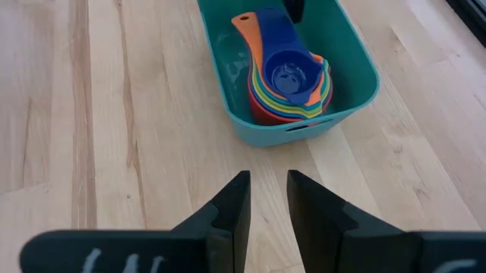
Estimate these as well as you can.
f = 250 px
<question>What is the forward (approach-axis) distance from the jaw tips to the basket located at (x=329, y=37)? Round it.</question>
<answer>The basket located at (x=329, y=37): 20 centimeters.</answer>
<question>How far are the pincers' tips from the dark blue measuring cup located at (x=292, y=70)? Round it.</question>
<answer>15 centimeters from the fingertips.</answer>
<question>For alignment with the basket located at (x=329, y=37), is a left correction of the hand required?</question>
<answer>no</answer>
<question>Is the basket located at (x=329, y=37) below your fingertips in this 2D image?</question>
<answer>No.</answer>
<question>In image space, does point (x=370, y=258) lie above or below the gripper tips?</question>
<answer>Point (x=370, y=258) appears below the gripper tips in the picture.</answer>
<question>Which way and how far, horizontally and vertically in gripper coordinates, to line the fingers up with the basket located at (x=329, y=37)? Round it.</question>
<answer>You'd move 9 centimeters to the right and 6 centimeters up.</answer>
